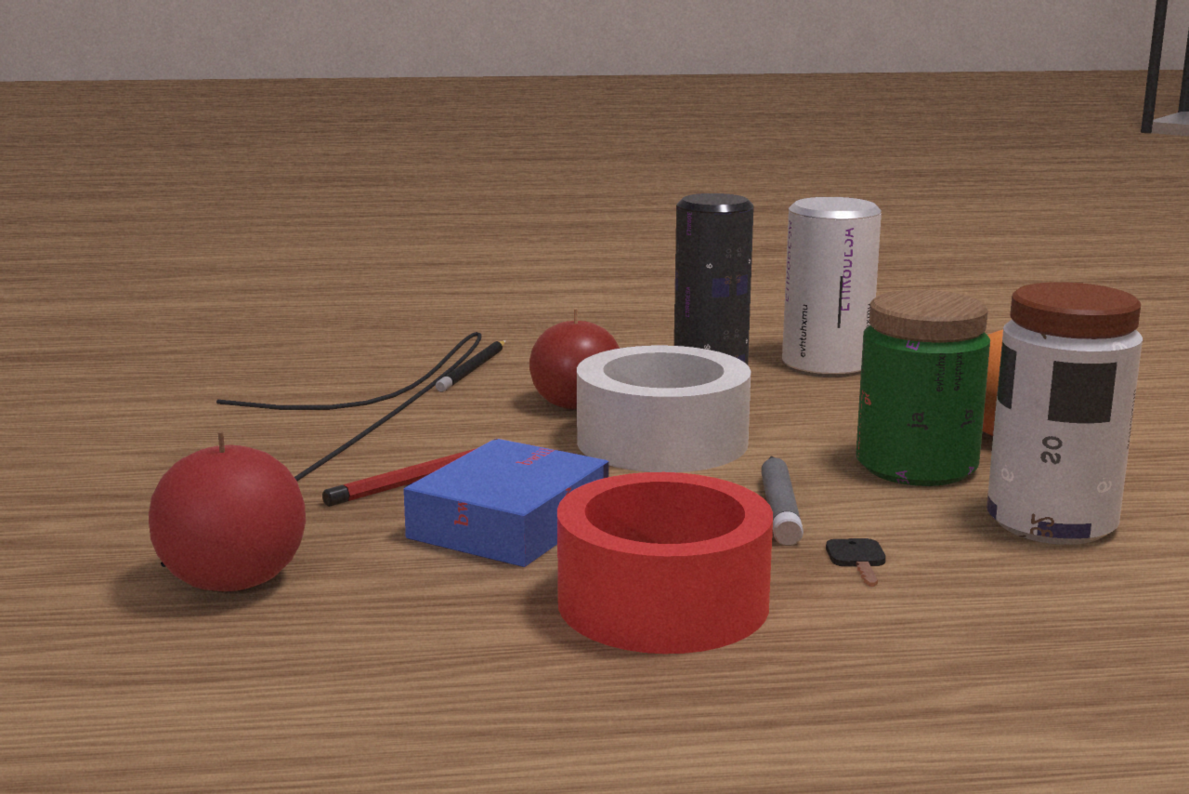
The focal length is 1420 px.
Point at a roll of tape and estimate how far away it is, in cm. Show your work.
Location: (665, 414)
Opposite edges: (577, 409), (749, 409)
Apparent size = 749 - 577 = 172 px
Actual size ≈ 10.5 cm
Distance = focal length · actual size / apparent size = 1420 · 10.5 / 172 = 86.7 cm
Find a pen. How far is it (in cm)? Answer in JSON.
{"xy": [469, 366], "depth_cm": 103.5}
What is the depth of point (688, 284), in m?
0.97
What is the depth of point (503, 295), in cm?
126.6
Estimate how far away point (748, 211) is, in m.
0.96
